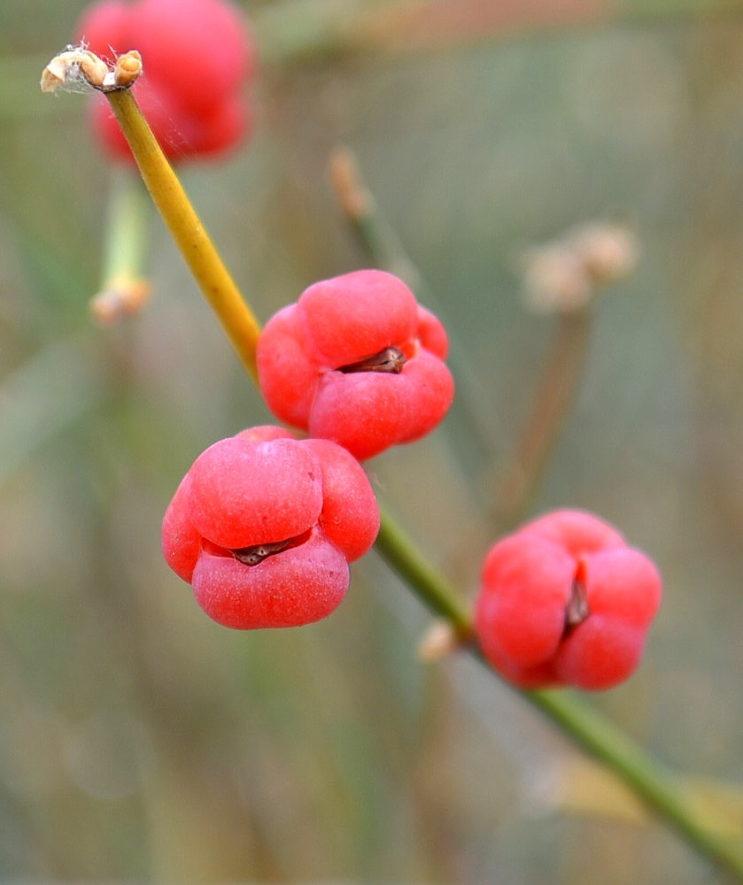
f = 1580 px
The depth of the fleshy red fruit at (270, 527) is 5.6 cm.
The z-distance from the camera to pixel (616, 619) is 6.7 cm.
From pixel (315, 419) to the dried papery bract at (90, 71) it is 1.5 cm.
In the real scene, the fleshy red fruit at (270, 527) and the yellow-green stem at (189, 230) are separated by 1.1 cm, point to point.
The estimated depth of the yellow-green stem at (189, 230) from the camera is 5.6 cm.
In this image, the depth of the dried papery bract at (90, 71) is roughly 5.3 cm.
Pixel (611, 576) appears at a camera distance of 6.7 cm.
